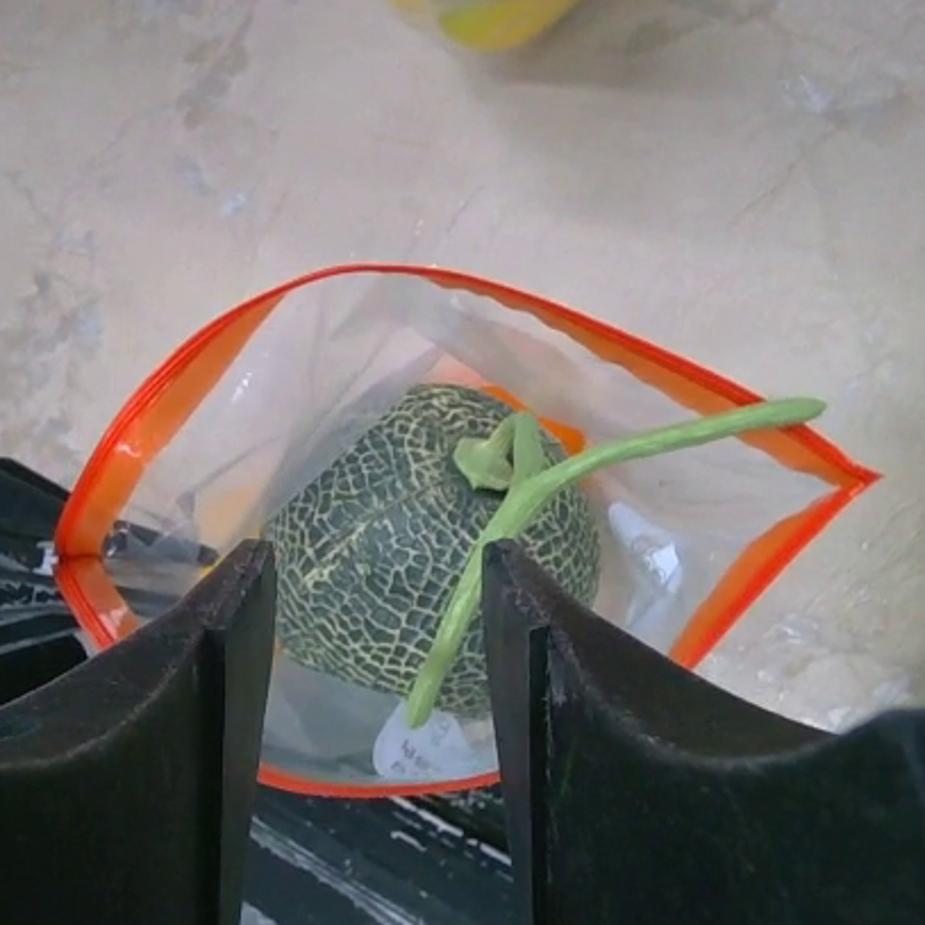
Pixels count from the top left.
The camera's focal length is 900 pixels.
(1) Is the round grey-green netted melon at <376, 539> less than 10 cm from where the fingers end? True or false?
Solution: true
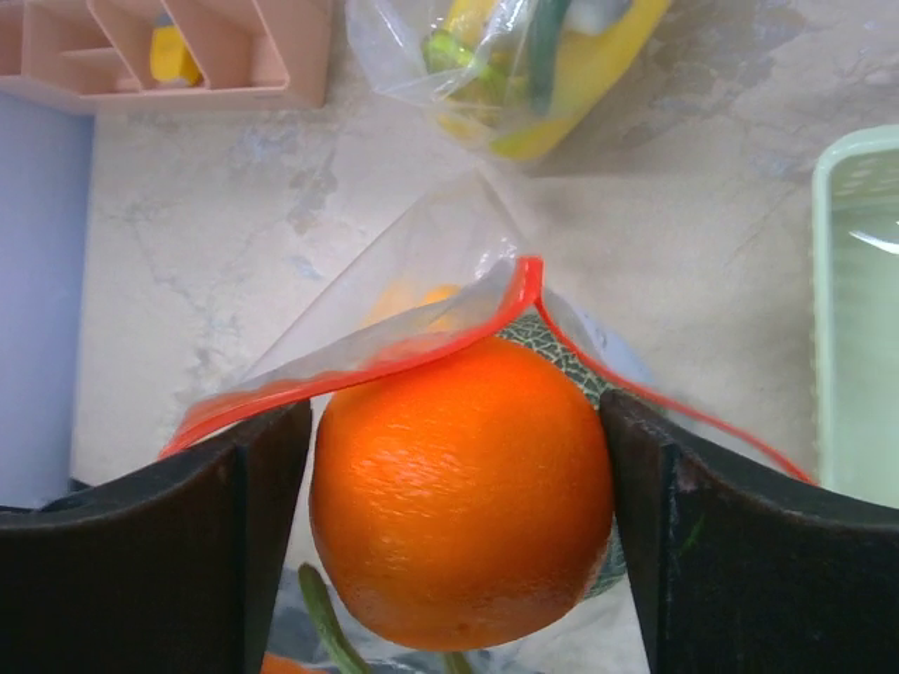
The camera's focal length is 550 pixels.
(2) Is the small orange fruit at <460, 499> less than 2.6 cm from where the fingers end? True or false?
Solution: false
